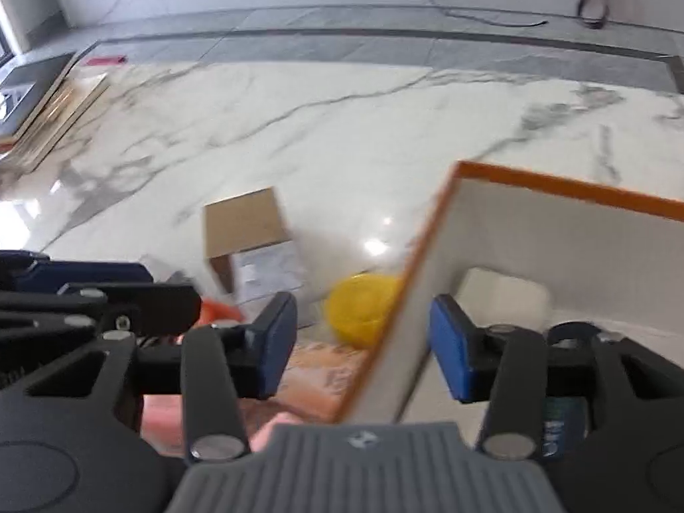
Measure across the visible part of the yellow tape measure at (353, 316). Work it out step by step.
Actual span ≈ 5.4 cm
Edges: (343, 345), (371, 271)
Apparent span = √((371 − 343)² + (345 − 271)²) = 79 px
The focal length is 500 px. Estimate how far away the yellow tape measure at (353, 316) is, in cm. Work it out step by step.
Depth = focal length × actual span / apparent span = 500 × 5.4 / 79 = 34.2 cm
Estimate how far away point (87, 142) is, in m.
0.57
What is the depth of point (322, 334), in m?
0.33
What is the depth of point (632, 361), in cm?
7.8
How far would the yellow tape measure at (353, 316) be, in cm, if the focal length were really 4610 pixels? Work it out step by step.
Depth = focal length × actual span / apparent span = 4610 × 5.4 / 79 = 315.1 cm
